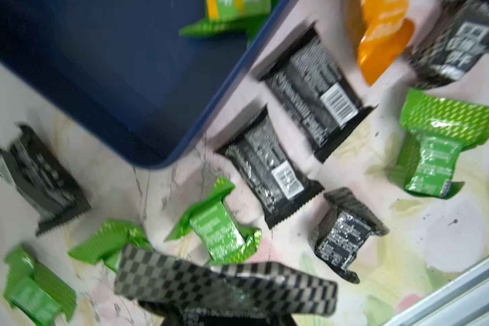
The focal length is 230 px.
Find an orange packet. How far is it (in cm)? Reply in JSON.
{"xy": [380, 31], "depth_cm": 14.3}
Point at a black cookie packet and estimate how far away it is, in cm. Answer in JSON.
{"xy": [27, 165], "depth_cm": 17.7}
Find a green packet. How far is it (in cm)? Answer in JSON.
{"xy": [447, 126], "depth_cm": 16.6}
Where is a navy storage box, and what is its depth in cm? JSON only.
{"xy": [92, 44], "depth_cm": 17.7}
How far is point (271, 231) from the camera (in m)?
0.204
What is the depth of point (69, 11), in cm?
17.2
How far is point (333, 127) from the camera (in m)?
0.169
